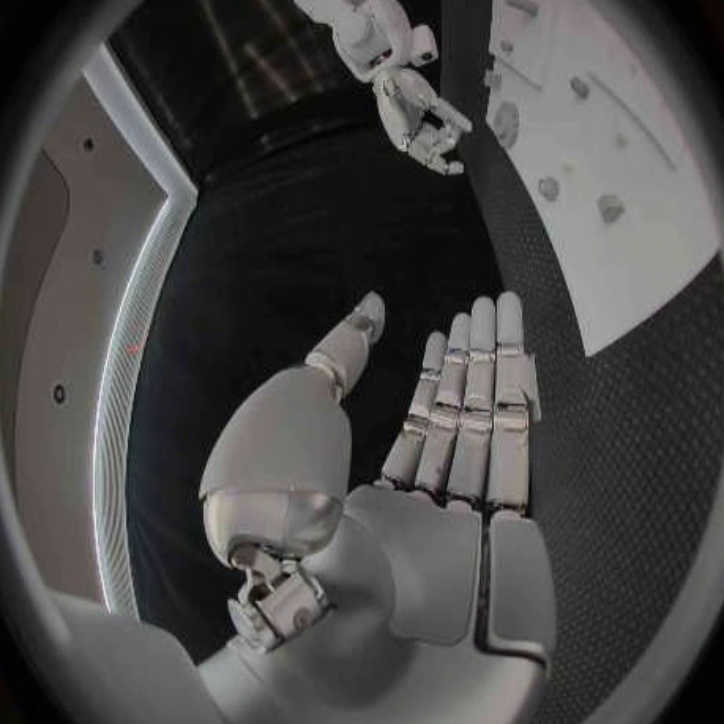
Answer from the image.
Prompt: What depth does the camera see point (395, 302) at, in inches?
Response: Depth: 26.3 in.

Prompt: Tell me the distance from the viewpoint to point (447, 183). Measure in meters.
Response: The depth is 0.788 m.

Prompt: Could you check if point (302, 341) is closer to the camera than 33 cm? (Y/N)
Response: N

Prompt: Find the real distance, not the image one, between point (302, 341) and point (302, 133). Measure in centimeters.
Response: They're about 114.6 cm apart.

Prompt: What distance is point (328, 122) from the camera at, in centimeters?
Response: About 98.3 cm.

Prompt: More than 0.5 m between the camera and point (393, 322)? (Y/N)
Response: Y

